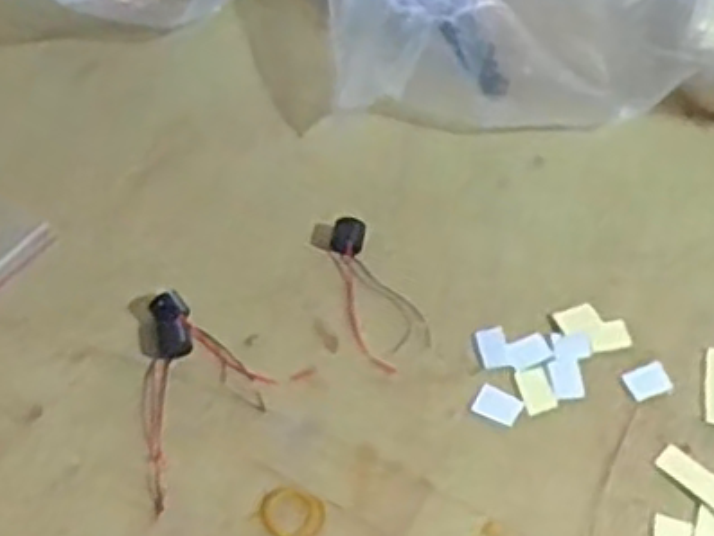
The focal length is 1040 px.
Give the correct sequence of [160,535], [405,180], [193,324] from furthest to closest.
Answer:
[405,180] → [193,324] → [160,535]

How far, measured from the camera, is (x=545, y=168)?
402 millimetres

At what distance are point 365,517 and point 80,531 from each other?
9.1 centimetres

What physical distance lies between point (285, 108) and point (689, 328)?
0.173m

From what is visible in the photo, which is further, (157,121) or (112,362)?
(157,121)

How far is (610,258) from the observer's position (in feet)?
1.248

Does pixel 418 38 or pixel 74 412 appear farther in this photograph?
pixel 418 38

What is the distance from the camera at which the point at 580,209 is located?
0.391 m

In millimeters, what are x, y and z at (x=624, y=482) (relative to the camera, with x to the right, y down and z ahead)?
(85, 69, 340)

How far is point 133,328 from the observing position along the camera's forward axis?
1.199 feet

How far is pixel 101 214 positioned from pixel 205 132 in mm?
55

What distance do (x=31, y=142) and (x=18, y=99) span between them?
2.6 cm

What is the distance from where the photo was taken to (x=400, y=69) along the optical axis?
15.30 inches

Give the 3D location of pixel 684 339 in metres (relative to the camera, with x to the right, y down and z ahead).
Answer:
(0.112, 0.024, 0.365)

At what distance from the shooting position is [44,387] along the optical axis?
0.350 metres

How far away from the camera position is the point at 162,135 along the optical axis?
0.403m

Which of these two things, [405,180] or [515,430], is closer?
[515,430]

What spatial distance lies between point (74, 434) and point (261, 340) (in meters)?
0.071

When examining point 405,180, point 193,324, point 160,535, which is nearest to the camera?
point 160,535

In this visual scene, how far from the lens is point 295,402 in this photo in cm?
34.9

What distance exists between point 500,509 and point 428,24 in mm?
173

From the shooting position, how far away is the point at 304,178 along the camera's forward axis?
396mm

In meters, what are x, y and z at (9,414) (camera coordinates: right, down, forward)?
(-0.117, 0.050, 0.343)
